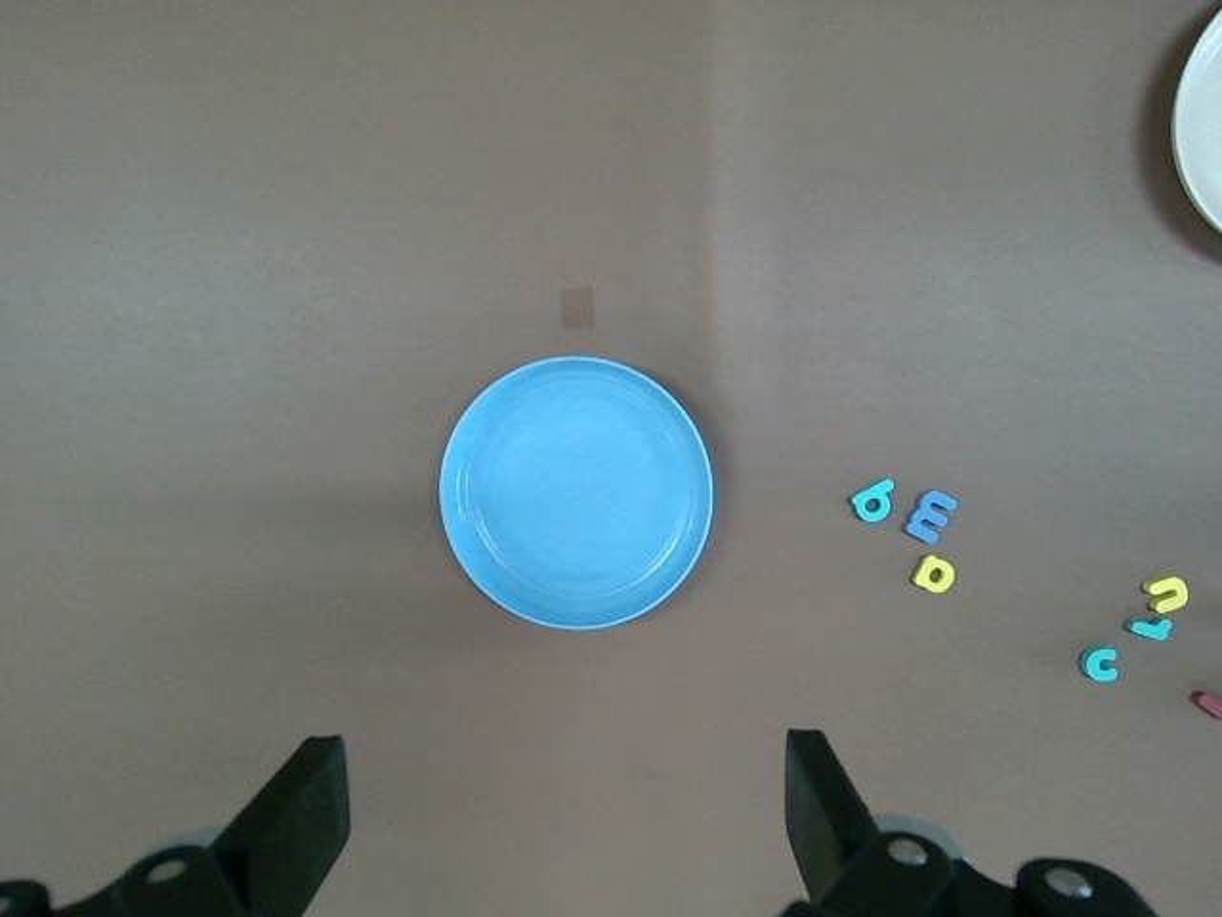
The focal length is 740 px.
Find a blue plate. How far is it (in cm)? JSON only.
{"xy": [575, 467], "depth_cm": 54.9}
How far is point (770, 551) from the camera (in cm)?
55.1
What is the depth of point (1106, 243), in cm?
51.3
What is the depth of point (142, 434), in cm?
57.3
